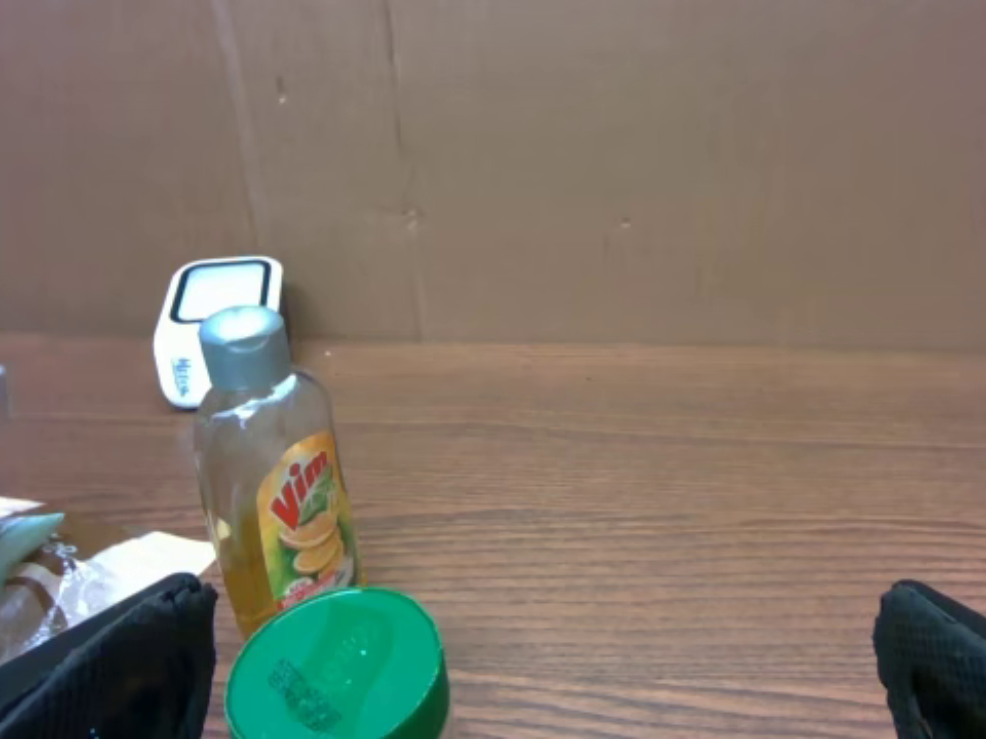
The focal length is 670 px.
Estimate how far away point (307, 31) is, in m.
0.535
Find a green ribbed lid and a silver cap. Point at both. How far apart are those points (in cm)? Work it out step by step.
Green ribbed lid: at (339, 670), depth ≈ 20.7 cm
Silver cap: at (243, 331), depth ≈ 25.2 cm
Gap in the image plane ≈ 12.0 cm
Depth gap = 25.2 - 20.7 = 4.5 cm
Straight-line distance = sqrt(gap in the image plane^2 + depth gap^2) = sqrt(12.0^2 + 4.5^2) = 12.8 cm
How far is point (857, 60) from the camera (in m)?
0.511
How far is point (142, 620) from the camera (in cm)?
7.6
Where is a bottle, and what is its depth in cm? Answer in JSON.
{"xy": [266, 440], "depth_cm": 26.2}
